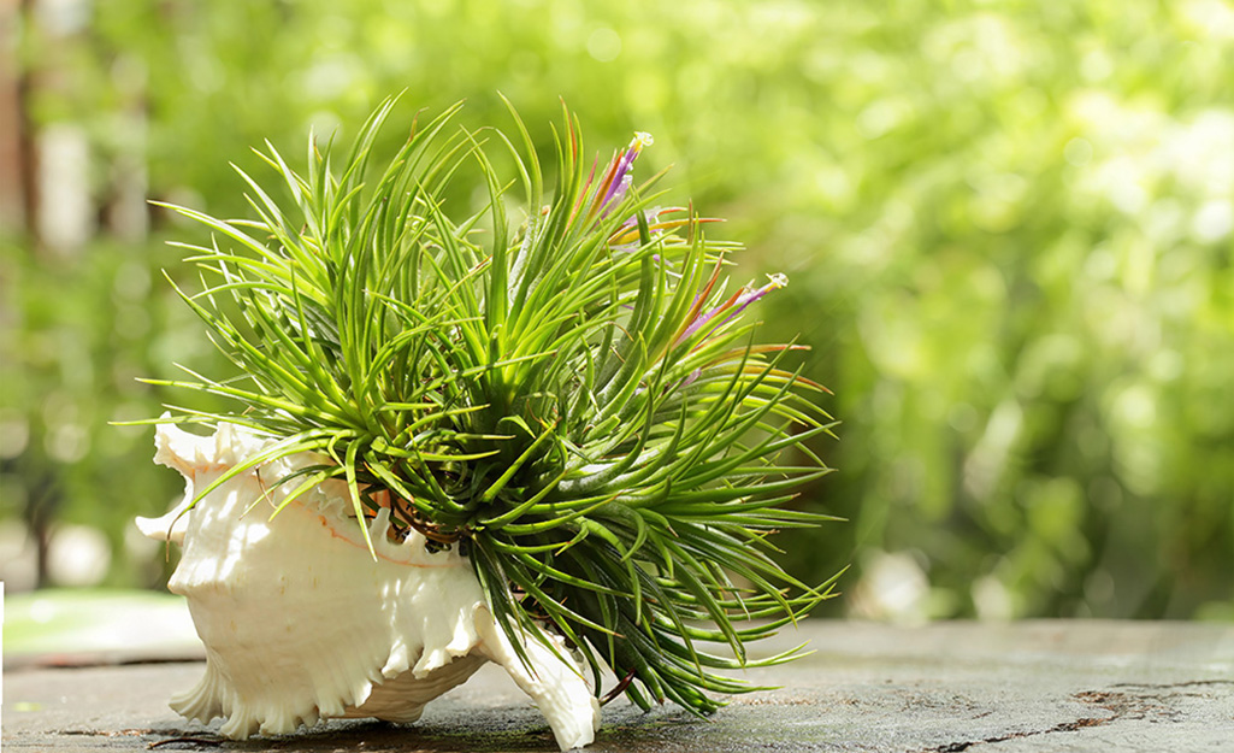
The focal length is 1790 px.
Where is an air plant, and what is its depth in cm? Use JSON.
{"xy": [515, 401], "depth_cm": 45.0}
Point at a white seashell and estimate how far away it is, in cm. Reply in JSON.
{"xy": [330, 606], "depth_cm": 45.1}
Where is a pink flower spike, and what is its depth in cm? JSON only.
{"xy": [625, 168], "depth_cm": 47.3}
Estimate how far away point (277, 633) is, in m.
0.450
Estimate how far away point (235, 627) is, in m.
0.451
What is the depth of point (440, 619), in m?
0.448
